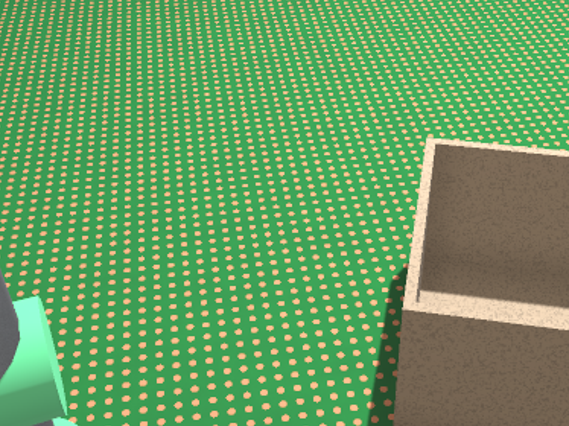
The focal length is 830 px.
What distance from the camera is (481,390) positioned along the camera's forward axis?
75.1 centimetres

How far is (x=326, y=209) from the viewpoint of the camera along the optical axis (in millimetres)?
1079

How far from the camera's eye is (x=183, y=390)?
863 mm

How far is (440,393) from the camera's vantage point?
2.509 feet

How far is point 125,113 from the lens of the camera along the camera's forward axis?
1.27m

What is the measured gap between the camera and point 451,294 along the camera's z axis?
94.9cm

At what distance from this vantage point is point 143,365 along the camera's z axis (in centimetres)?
89.0
